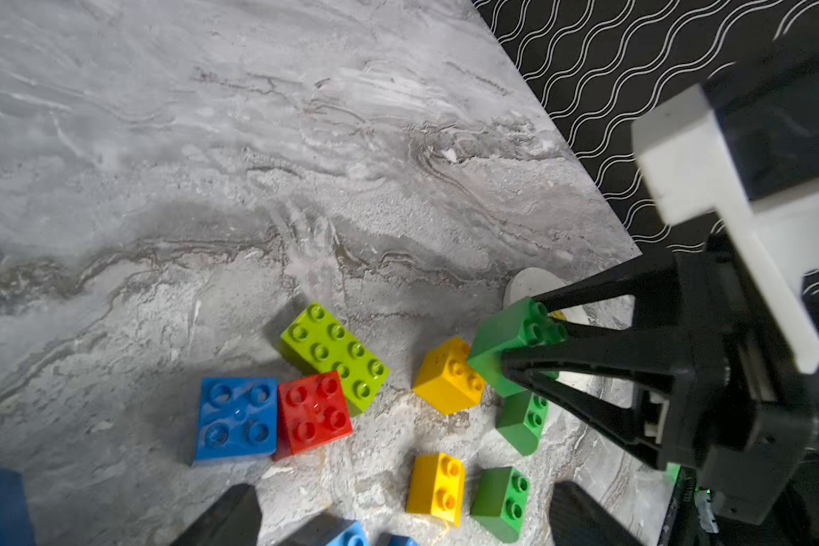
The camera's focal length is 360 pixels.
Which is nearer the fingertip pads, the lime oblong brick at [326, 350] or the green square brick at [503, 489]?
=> The lime oblong brick.
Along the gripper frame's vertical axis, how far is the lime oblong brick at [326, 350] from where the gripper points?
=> 0.029 m down.
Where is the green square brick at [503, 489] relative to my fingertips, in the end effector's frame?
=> 0.061 m right, 0.115 m down, 0.091 m forward.
